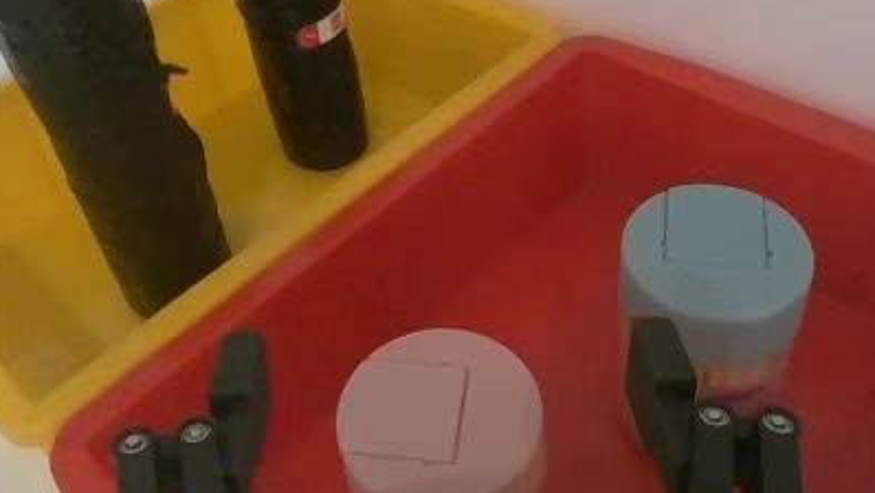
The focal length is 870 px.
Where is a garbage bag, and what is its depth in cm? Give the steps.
Position in the image: (111, 104)
Endpoints: (44, 129), (166, 66)
Span in pixels = √((166 − 44)² + (129 − 66)²) = 137 px
True span ≈ 4.3 cm
Depth = focal length × true span / span in pixels = 870 × 4.3 / 137 = 27.3 cm
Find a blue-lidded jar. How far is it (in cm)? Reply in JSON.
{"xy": [715, 271], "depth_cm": 22.3}
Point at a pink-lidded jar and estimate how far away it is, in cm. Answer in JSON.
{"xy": [440, 428], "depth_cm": 19.9}
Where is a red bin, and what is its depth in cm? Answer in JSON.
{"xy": [847, 163], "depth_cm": 27.4}
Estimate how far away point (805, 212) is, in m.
0.294
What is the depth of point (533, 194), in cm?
33.7
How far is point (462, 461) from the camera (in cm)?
19.2
